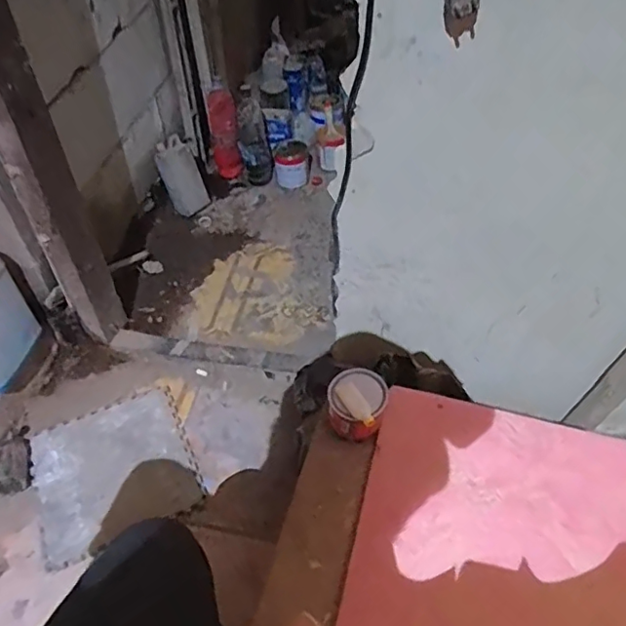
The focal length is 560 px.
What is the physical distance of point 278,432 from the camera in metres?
1.19

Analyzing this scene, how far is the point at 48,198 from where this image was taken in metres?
1.02

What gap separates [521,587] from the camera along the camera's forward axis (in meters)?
0.60

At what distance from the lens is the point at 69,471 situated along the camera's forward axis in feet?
3.66

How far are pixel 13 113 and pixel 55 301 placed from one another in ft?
1.44

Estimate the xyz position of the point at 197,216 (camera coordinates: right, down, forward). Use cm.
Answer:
(-33.3, -27.7, 160.9)

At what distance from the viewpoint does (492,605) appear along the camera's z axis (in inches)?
23.24

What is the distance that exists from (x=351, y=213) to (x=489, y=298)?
0.30 m

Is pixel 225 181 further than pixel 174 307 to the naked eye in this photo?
Yes

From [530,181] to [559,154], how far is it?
0.05 metres

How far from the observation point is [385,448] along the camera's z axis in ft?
2.33

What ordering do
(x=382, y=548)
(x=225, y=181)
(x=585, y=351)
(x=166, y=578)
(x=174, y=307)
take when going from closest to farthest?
(x=166, y=578)
(x=382, y=548)
(x=585, y=351)
(x=174, y=307)
(x=225, y=181)

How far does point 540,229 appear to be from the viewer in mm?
882

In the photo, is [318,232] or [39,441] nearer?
[39,441]

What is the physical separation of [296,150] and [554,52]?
3.300ft

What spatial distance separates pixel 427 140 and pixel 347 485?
0.48 m

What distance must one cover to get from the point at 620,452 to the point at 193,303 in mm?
1017

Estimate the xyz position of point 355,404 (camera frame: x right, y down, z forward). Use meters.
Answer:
(0.052, 0.111, 0.682)

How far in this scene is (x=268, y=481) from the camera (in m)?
1.11

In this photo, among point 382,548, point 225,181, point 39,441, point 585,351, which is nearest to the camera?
point 382,548

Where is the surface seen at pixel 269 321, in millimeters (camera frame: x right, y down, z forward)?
(-108, 21, 1392)

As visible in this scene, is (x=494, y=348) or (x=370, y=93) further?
(x=494, y=348)

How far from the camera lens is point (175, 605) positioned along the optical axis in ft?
1.74
